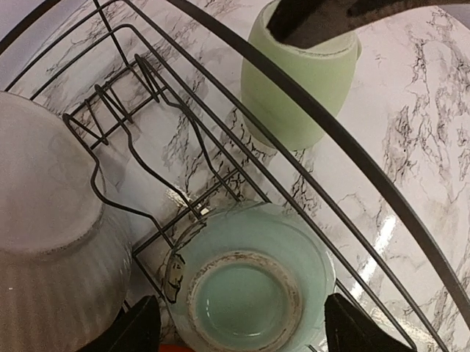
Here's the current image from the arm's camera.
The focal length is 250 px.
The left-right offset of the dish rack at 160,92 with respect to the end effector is 8 centimeters left.
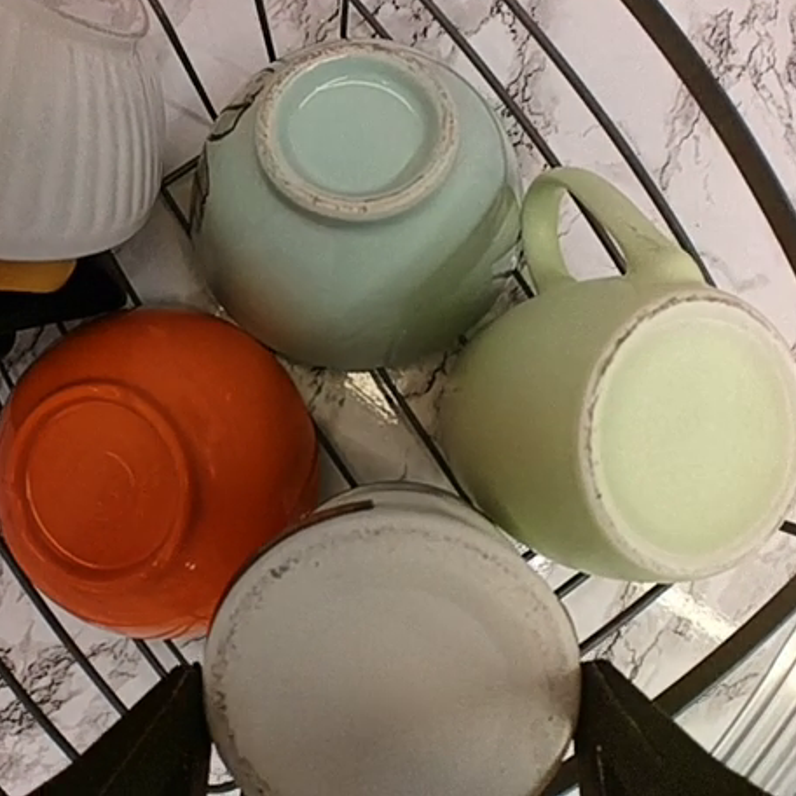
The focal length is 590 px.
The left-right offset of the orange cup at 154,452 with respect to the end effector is 6 centimeters left.
